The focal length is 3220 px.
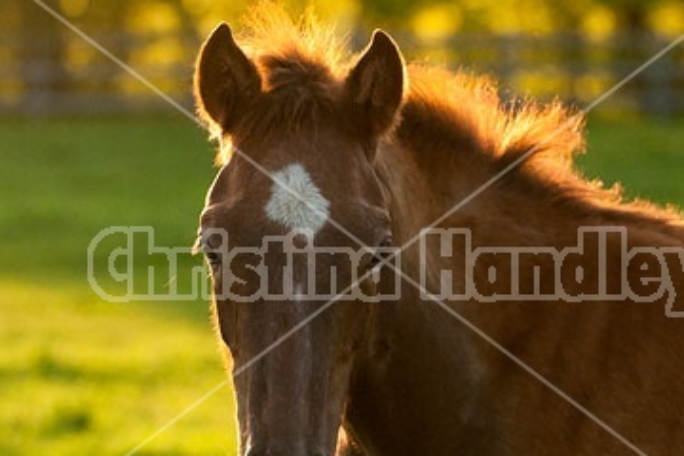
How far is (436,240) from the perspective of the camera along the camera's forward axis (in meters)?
7.96

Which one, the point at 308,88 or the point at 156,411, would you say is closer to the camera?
the point at 308,88

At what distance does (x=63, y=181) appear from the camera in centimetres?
4043

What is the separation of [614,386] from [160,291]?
19737mm

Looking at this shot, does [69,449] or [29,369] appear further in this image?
[29,369]

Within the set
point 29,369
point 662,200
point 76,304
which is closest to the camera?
point 29,369

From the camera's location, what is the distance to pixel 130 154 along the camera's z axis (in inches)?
1805

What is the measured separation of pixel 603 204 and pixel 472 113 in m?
0.50

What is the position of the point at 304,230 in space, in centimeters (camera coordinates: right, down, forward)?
(-8, 1, 700)

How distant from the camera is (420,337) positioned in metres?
7.77

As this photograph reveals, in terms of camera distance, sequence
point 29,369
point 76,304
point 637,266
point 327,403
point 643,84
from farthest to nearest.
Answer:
point 643,84, point 76,304, point 29,369, point 637,266, point 327,403

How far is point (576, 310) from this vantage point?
822 centimetres

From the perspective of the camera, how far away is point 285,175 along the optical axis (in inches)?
282

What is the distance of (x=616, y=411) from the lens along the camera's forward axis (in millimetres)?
7995

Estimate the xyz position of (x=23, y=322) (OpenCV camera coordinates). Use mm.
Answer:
(-2454, 725, 24840)

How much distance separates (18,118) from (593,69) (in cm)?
1080

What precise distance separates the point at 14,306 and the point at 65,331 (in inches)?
70.0

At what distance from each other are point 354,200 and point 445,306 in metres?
0.78

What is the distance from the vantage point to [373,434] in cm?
796

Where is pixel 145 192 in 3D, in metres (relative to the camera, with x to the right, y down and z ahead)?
(-2.34, -0.42, 38.42)

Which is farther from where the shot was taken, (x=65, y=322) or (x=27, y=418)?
(x=65, y=322)

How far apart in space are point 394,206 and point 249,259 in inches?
25.2

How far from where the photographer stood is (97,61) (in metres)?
60.4
